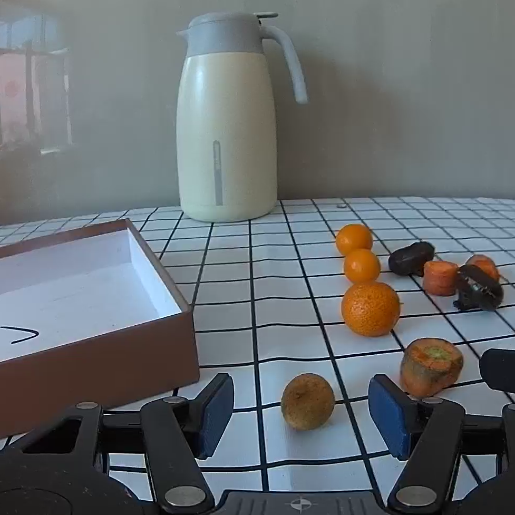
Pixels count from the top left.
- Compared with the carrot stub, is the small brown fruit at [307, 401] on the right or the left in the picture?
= left
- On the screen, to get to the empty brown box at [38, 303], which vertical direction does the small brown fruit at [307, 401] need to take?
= up
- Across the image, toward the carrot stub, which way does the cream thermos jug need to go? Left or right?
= right
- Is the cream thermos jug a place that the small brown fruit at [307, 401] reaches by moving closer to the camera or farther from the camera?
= farther
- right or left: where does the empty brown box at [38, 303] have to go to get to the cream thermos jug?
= right
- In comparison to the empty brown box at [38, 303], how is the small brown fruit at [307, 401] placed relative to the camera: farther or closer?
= closer
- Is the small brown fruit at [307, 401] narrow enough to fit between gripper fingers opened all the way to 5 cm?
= Yes
